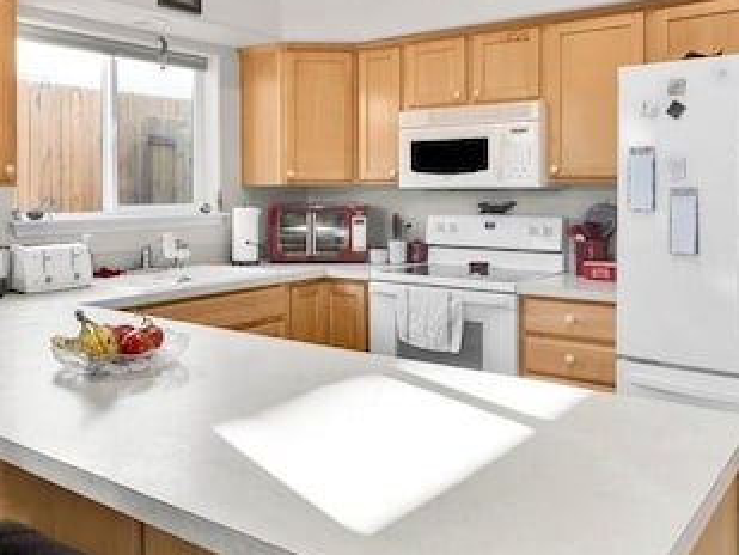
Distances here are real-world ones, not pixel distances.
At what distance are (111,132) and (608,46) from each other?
94.7 inches

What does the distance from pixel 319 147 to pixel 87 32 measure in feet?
4.41

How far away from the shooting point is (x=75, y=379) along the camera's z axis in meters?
1.63

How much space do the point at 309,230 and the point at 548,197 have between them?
4.23 feet

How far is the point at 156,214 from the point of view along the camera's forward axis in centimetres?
387

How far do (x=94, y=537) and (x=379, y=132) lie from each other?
3.00 meters

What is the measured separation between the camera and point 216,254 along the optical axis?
13.7 feet

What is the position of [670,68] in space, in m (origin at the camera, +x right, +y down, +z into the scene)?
(1.06, -0.74, 2.66)

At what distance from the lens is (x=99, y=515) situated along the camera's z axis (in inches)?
53.8

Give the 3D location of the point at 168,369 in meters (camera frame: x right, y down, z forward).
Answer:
(-0.46, 0.21, 1.74)

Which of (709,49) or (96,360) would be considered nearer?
(96,360)

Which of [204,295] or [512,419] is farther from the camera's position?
[204,295]

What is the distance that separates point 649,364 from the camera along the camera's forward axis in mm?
2803

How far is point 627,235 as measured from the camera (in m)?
2.79

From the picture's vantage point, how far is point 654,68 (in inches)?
106

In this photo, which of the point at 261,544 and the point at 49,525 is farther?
the point at 49,525

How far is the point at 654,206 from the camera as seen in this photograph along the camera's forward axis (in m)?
2.72

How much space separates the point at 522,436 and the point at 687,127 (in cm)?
176

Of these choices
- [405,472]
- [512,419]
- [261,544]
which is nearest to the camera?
[261,544]

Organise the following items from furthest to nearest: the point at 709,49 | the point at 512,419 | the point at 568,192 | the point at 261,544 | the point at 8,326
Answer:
the point at 568,192
the point at 709,49
the point at 8,326
the point at 512,419
the point at 261,544

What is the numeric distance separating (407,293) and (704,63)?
5.25 feet

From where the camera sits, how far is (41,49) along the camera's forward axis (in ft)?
10.9

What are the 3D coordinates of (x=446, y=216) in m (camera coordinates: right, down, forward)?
(0.41, -0.34, 4.13)
